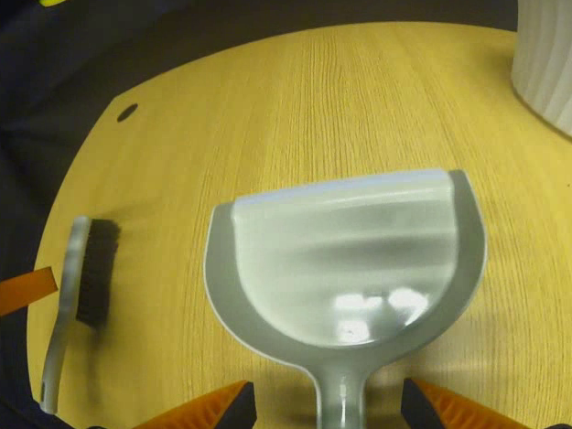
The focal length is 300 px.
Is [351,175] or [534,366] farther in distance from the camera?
[351,175]

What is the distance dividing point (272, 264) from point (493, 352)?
162mm

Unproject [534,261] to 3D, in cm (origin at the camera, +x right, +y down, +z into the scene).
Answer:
(16.4, 2.7, 14.1)

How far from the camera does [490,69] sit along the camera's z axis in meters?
0.237

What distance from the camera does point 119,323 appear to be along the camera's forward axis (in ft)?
0.767

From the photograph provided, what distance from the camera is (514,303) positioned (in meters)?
0.134

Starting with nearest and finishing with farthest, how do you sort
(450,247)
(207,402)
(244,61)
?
(207,402) < (450,247) < (244,61)

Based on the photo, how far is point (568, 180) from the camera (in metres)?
0.154

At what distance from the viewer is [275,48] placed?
371 millimetres

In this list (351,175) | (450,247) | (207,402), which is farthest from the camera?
(351,175)

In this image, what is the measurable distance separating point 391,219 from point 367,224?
1.6cm

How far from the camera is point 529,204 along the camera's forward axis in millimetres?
160

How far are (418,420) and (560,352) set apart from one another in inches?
4.62

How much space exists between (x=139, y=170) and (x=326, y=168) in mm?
234

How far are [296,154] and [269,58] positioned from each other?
224 mm

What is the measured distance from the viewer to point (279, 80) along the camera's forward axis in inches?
12.59

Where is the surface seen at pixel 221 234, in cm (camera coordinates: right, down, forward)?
(-4.8, 1.6, 21.3)

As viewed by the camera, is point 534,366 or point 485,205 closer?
point 534,366

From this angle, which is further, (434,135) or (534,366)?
(434,135)

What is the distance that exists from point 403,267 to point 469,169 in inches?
4.15

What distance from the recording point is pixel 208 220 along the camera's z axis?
24.7cm

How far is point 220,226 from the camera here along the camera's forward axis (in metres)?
0.215

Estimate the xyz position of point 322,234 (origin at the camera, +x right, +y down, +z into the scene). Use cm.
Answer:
(2.5, 1.5, 19.5)
